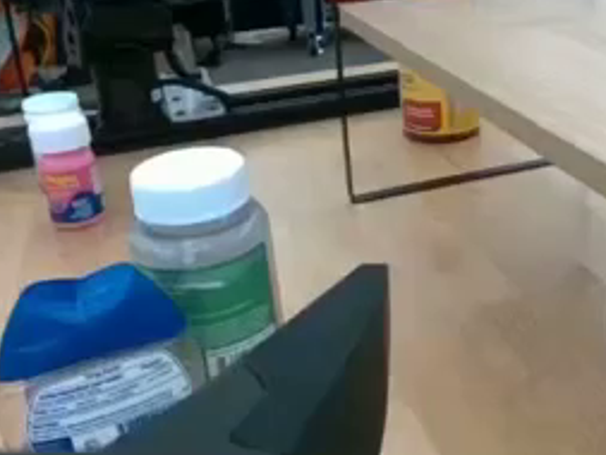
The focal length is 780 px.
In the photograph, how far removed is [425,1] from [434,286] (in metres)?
0.193

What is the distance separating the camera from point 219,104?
2.499 ft

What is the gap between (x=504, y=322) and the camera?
16.23 inches

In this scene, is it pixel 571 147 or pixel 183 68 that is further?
pixel 183 68

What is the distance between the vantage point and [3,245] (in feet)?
1.901

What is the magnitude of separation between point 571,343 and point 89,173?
361 millimetres

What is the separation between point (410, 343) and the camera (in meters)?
0.407

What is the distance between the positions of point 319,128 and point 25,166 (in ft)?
0.860

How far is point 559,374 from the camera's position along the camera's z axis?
0.364m

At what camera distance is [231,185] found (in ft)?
1.108

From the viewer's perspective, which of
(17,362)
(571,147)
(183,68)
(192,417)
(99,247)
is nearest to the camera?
(192,417)

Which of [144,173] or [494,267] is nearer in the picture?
[144,173]

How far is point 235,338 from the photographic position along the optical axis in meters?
0.349

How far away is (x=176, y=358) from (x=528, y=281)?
22.0cm

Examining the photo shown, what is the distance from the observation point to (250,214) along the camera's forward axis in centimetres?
34.8

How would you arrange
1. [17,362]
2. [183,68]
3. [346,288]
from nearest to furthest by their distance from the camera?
[346,288], [17,362], [183,68]

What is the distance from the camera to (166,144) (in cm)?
74.2

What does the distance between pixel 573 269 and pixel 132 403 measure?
272 mm

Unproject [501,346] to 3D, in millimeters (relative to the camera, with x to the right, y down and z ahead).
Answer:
(103, 61, 393)

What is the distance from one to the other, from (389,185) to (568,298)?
205 millimetres

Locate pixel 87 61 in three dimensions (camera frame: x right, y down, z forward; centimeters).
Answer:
(-18.4, -14.6, 70.0)

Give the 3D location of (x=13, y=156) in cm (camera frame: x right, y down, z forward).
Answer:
(-24.8, -6.4, 71.8)

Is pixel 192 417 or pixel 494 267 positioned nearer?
pixel 192 417
